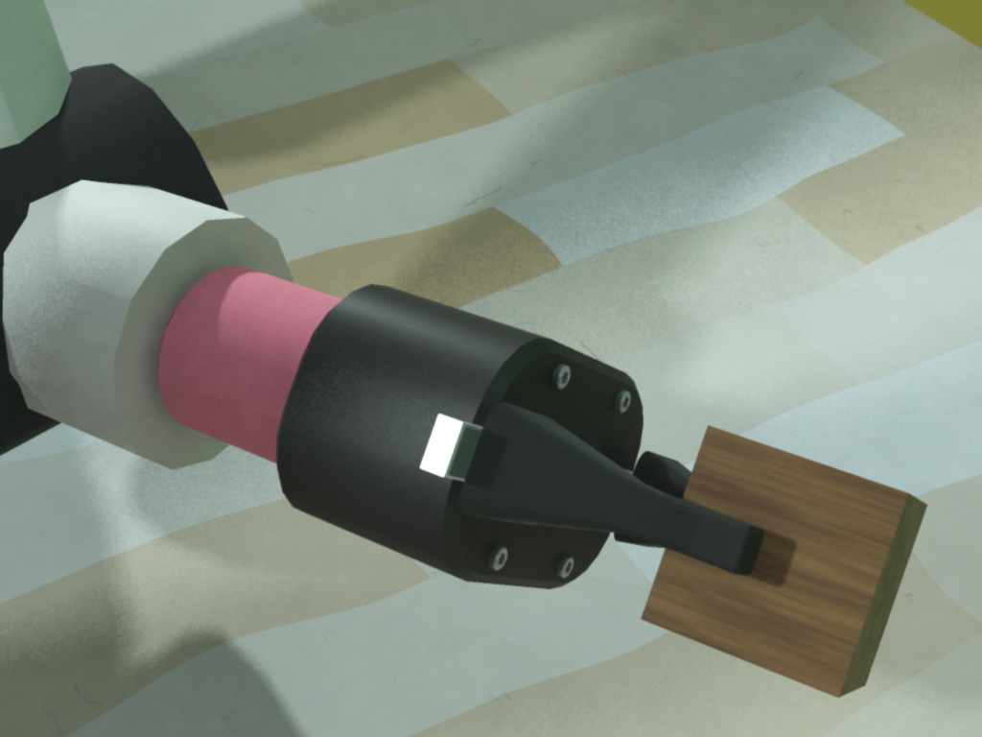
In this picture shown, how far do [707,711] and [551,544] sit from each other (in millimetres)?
110

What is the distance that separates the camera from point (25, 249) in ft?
1.17

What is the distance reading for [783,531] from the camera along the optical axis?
278 millimetres

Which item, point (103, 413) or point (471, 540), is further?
point (103, 413)

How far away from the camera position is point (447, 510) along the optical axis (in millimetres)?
287

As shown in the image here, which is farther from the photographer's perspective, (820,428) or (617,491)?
(820,428)

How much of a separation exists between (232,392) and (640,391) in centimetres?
20.1

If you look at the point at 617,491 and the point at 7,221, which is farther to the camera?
the point at 7,221

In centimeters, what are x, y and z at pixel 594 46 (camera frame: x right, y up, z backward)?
(4.6, 14.5, -68.2)

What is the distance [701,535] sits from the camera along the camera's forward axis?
0.27 metres

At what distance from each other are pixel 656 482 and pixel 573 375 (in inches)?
1.53

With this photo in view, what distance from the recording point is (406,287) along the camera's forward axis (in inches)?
21.58

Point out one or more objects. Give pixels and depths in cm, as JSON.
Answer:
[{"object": "cube", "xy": [799, 568], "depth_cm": 27.6}]

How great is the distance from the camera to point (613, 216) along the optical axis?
1.914 feet

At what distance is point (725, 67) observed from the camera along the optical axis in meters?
0.67

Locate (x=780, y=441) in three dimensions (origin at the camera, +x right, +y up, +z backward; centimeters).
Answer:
(9.4, -2.4, -49.1)

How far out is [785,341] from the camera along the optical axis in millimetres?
529

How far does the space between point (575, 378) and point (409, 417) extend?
0.04 m
